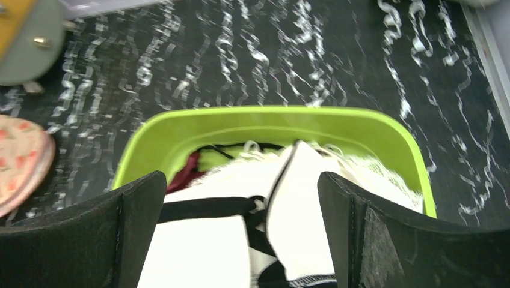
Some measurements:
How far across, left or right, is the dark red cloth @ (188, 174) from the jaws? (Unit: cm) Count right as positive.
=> -7.7
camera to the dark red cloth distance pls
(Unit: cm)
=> 34.2
